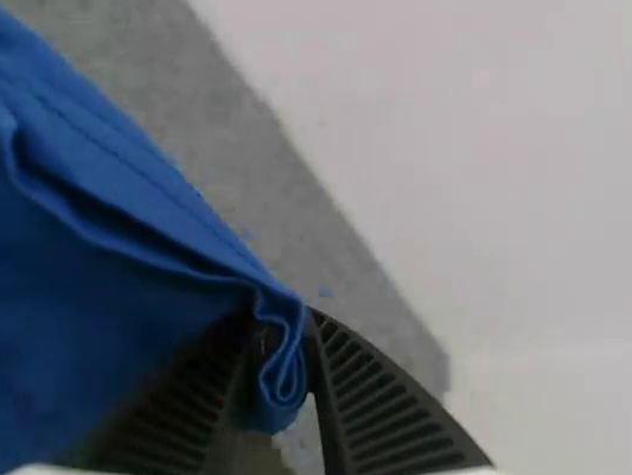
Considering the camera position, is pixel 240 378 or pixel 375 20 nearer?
pixel 240 378

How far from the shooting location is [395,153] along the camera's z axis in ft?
1.721

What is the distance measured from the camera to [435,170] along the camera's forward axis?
0.526 meters

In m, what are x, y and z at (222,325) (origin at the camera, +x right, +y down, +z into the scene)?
(-0.021, 0.020, 0.120)

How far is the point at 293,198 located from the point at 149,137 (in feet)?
0.546

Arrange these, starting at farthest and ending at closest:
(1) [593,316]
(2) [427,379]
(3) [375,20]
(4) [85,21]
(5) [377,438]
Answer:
(2) [427,379], (1) [593,316], (3) [375,20], (4) [85,21], (5) [377,438]

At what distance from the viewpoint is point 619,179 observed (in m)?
0.472

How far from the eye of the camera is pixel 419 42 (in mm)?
438

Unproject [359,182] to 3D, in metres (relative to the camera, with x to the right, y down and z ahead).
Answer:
(0.046, -0.058, 0.563)

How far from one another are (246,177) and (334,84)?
118 millimetres

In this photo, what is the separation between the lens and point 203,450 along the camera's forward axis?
86 millimetres

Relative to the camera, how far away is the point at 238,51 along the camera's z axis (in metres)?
0.489

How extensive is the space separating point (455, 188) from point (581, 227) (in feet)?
0.419

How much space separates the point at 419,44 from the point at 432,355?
1.338 ft

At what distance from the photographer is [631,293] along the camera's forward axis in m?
0.564

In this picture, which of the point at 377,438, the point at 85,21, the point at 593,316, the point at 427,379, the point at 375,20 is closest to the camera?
the point at 377,438

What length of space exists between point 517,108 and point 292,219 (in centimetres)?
22.7

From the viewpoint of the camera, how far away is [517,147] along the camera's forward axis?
18.89 inches

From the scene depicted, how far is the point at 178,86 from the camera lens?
1.438 ft

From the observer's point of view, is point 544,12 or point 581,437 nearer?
point 544,12

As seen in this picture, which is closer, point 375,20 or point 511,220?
point 375,20

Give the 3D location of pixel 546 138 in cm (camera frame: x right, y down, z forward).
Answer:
(20.3, -8.7, 46.5)
